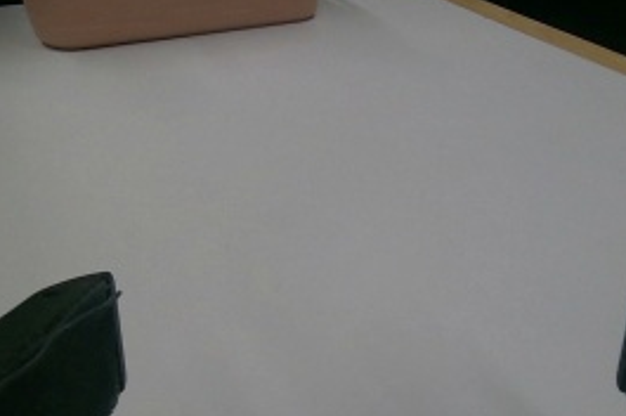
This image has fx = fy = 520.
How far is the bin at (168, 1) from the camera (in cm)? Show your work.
True size ≈ 23.8 cm
Edge pixels: (27, 10), (315, 10)
Size in the image = 315 - 27 = 288 px
Distance from the camera = focal length · true size / size in the image = 520 · 23.8 / 288 = 43.0 cm
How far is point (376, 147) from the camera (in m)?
0.304
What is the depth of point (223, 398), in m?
0.172
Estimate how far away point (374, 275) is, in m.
0.219
